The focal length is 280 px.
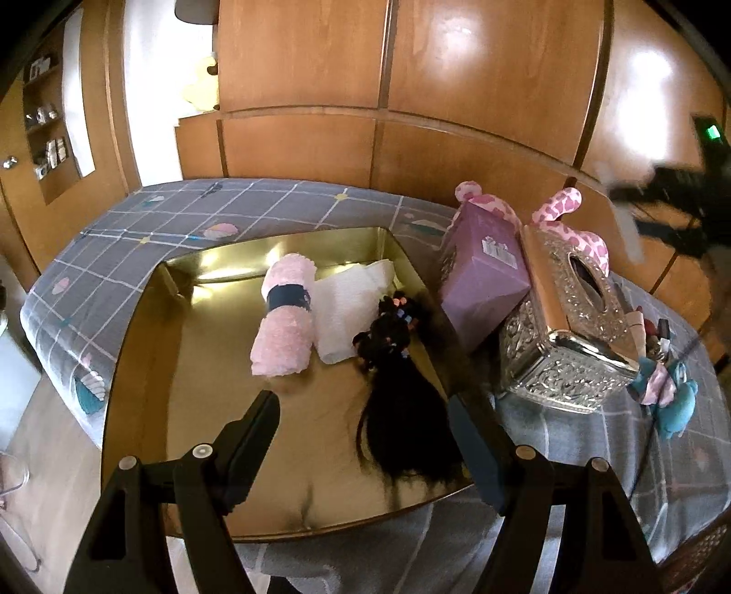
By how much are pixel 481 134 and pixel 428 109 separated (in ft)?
0.346

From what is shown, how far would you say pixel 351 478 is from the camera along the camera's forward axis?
0.179 metres

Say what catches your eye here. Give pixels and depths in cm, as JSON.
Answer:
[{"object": "folded white cloth", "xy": [350, 306], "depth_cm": 26.6}, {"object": "silver tissue box", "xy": [571, 338], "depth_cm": 15.3}, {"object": "gold tray", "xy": [137, 357], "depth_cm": 19.7}, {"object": "purple box", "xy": [484, 274], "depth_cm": 20.1}, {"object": "rolled pink towel", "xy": [286, 334], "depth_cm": 21.1}, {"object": "black hairpiece", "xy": [405, 411], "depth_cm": 20.9}]

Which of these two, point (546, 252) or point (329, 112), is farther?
point (329, 112)

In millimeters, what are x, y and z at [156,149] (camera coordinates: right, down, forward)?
(-1179, -966, 1054)

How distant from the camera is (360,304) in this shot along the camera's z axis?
0.882 feet

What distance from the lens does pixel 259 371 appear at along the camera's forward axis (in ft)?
0.684

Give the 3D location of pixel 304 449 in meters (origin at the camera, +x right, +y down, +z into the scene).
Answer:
(-0.044, 0.098, 0.191)

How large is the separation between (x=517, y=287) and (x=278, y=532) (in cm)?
25.5

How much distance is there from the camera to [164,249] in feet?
1.173

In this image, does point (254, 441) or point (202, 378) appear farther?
point (202, 378)

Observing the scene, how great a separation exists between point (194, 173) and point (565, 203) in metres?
0.852

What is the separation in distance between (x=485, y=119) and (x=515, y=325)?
15.64 inches

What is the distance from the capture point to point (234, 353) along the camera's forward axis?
24.5 centimetres

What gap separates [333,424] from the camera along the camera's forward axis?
0.207 metres

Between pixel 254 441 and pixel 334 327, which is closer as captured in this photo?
pixel 254 441

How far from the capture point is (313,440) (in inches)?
7.77

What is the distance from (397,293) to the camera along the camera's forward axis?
26.1 cm
